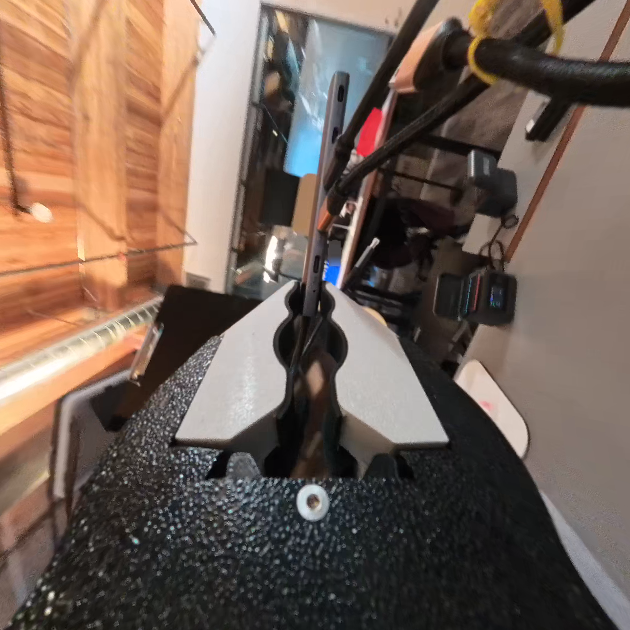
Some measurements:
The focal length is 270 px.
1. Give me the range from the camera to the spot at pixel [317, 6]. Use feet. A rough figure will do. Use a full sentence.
Along the camera's viewing axis, the spot at pixel [317, 6] is 10 ft out.
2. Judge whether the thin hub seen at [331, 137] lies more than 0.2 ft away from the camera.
yes
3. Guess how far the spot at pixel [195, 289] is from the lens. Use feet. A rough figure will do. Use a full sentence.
Measured from the camera, the spot at pixel [195, 289] is 2 ft away.
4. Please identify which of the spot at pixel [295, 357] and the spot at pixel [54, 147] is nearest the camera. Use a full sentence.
Of the spot at pixel [295, 357] and the spot at pixel [54, 147], nearest the camera position is the spot at pixel [295, 357].
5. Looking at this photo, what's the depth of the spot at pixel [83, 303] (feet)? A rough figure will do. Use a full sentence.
The distance from the camera to the spot at pixel [83, 303] is 10 ft.
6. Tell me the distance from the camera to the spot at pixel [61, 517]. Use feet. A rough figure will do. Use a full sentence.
In camera coordinates, the spot at pixel [61, 517] has a depth of 10 ft.
